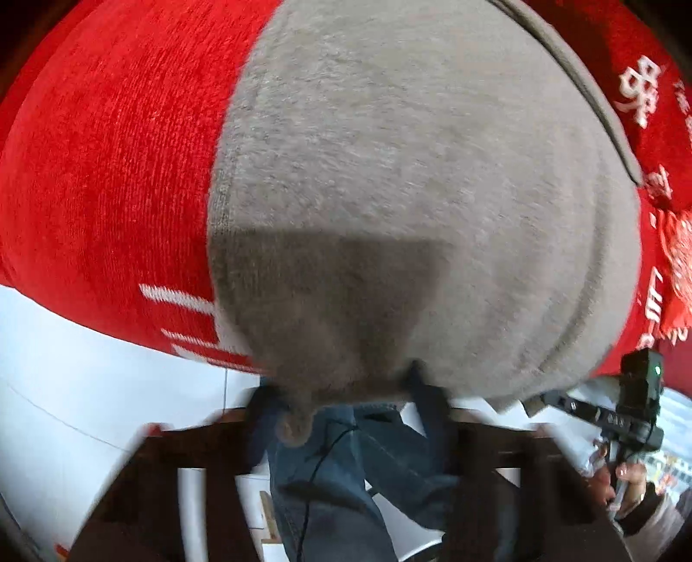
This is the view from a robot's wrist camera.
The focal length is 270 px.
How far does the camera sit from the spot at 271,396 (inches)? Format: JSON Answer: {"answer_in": 3.9}
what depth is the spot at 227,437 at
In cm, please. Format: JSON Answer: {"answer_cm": 7.1}
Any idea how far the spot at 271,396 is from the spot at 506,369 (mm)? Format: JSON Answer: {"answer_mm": 107}
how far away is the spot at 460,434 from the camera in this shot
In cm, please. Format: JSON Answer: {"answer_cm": 7.3}
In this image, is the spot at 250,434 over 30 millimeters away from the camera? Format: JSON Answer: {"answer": true}
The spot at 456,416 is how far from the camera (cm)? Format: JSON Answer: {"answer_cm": 7.9}
